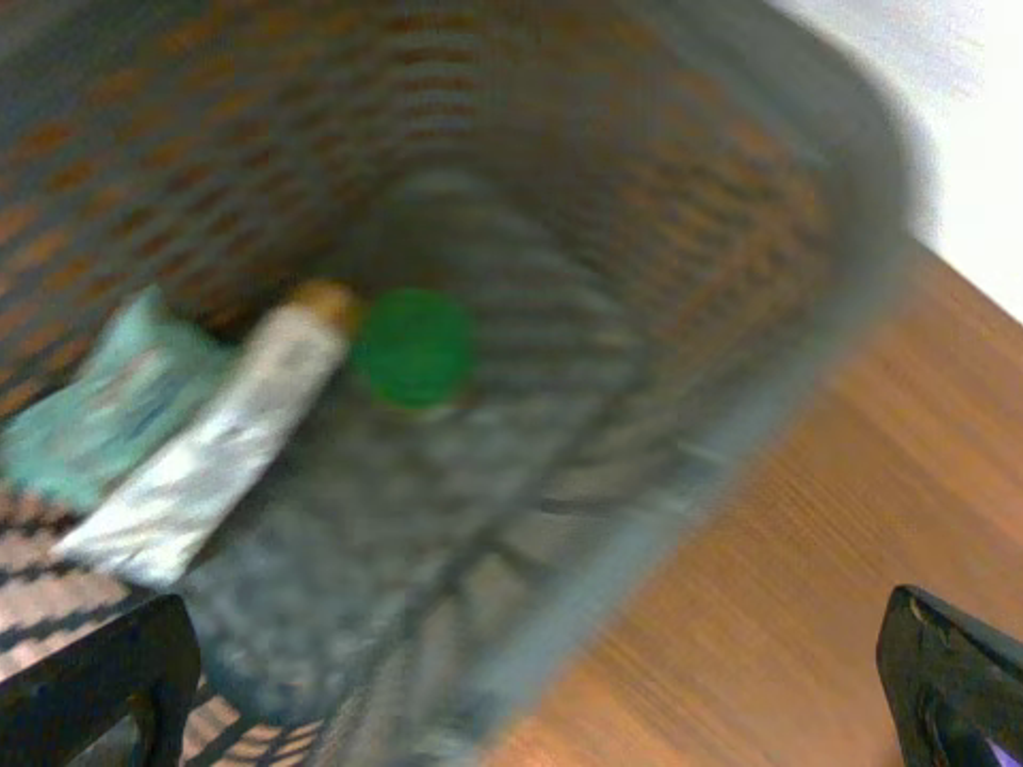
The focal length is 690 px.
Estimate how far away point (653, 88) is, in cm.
32.0
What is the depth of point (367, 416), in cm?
46.7
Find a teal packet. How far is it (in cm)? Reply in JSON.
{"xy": [105, 395], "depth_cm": 38.1}
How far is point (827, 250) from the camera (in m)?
0.265
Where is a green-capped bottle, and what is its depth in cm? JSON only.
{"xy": [416, 346], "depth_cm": 39.6}
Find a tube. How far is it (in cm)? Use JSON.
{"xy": [212, 457], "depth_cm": 40.1}
